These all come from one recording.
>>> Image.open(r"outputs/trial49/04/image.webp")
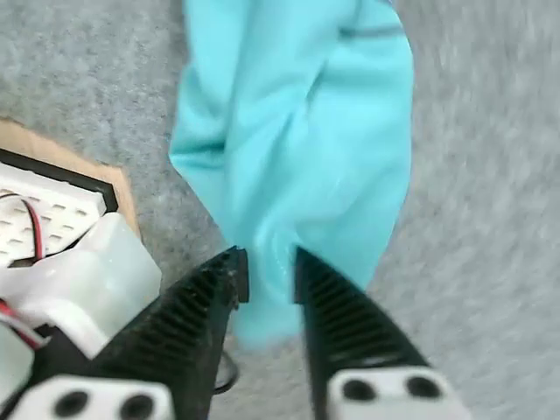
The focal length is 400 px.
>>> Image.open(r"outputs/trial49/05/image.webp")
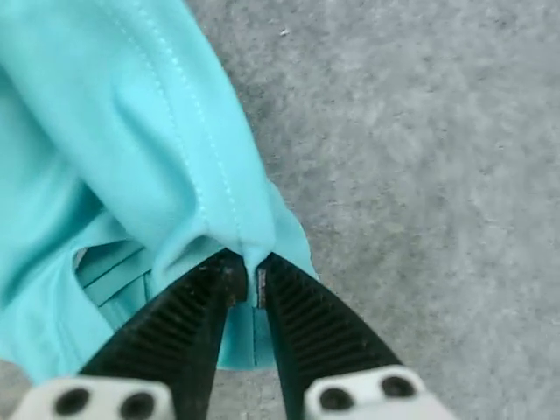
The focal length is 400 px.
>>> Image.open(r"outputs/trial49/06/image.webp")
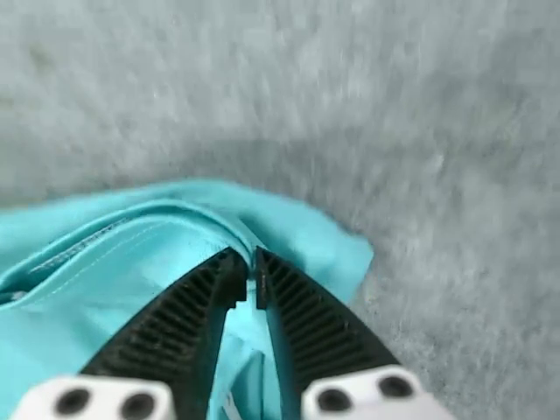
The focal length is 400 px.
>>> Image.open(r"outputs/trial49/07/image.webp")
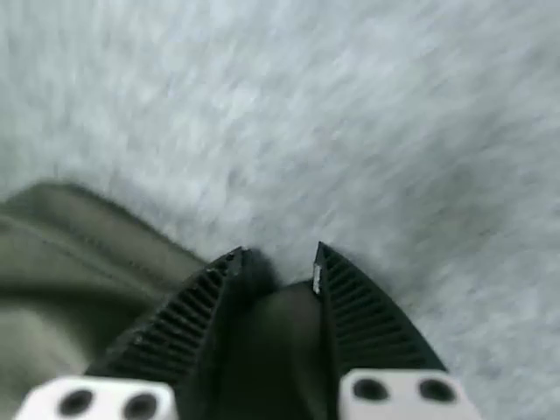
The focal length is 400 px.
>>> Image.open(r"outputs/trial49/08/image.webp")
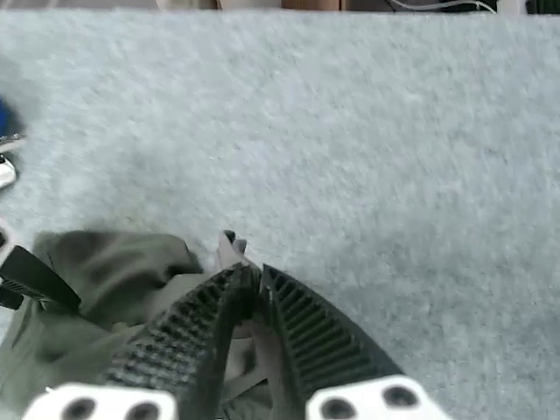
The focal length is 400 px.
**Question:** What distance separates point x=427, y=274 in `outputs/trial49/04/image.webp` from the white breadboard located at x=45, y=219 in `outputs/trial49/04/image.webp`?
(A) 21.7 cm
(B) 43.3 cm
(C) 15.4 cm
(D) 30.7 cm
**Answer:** (A) 21.7 cm

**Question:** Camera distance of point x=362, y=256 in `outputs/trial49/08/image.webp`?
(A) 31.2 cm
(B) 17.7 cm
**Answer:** (A) 31.2 cm

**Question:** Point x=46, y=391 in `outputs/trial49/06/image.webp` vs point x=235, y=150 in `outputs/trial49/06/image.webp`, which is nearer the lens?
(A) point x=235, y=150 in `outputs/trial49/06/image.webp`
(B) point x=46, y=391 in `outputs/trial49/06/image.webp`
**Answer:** (B) point x=46, y=391 in `outputs/trial49/06/image.webp`

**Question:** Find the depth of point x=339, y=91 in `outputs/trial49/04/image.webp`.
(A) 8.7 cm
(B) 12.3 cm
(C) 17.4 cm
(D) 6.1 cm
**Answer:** (C) 17.4 cm

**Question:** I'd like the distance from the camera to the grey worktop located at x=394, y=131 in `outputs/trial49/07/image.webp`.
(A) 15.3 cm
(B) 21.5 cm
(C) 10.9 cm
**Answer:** (C) 10.9 cm

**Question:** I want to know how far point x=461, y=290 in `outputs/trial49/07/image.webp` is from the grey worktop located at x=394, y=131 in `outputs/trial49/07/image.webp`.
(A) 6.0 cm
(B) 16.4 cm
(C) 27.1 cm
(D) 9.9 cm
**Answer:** (A) 6.0 cm

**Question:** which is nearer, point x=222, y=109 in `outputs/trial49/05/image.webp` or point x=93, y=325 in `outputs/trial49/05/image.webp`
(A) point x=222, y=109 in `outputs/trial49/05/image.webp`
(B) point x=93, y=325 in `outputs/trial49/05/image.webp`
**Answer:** (A) point x=222, y=109 in `outputs/trial49/05/image.webp`

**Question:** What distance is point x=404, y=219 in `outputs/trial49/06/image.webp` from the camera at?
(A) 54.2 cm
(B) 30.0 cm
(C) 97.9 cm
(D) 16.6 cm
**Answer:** (D) 16.6 cm

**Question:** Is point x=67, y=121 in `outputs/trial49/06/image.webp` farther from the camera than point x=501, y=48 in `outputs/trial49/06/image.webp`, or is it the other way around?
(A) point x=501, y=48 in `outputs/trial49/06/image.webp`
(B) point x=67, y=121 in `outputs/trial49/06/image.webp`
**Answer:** (B) point x=67, y=121 in `outputs/trial49/06/image.webp`

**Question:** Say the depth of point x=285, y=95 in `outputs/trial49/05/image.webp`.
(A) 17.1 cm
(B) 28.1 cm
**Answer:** (A) 17.1 cm

